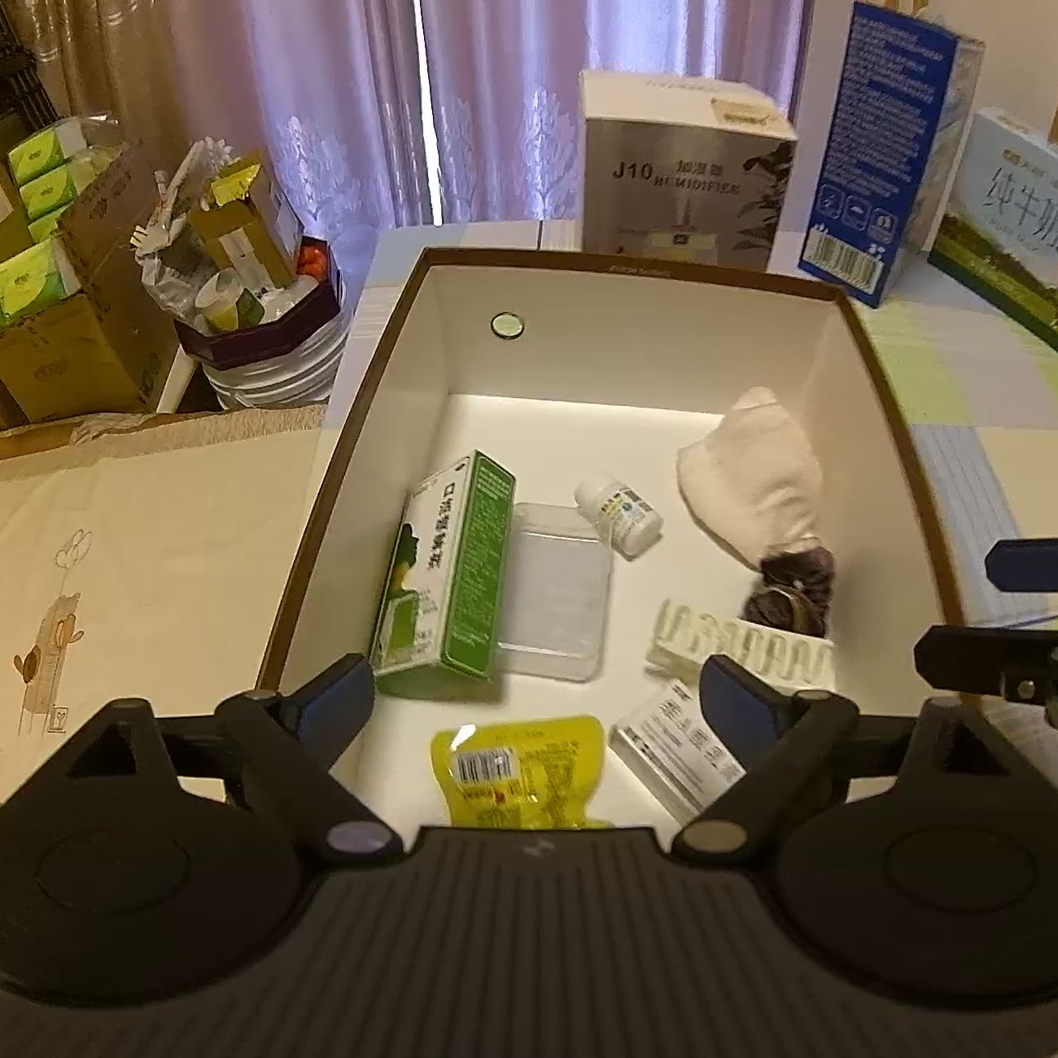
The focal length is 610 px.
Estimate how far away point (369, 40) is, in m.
0.96
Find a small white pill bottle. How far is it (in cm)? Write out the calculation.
Pixel: (619, 513)
Edge pixels: (586, 483), (650, 547)
Apparent size = sqrt((650 - 586)^2 + (547 - 483)^2) = 91 px
True size ≈ 4.9 cm
Distance = focal length * true size / apparent size = 610 * 4.9 / 91 = 32.8 cm
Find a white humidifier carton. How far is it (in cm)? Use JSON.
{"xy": [684, 172], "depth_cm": 31.9}
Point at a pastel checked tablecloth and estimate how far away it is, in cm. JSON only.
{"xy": [985, 456], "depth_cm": 37.8}
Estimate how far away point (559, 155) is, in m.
1.23
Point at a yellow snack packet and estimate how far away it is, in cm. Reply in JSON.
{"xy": [518, 770], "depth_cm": 25.2}
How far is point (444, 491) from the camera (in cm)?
29.9
